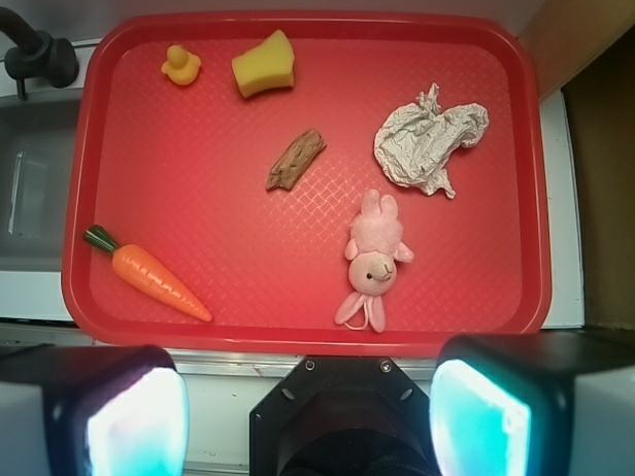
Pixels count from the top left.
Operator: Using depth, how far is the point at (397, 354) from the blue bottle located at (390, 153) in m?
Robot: The camera can't see the blue bottle from here.
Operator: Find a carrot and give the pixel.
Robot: (153, 277)
